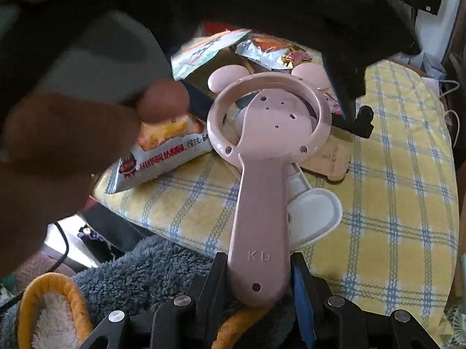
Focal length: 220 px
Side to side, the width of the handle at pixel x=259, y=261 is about 27 millimetres.
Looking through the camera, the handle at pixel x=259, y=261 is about 103 millimetres away.
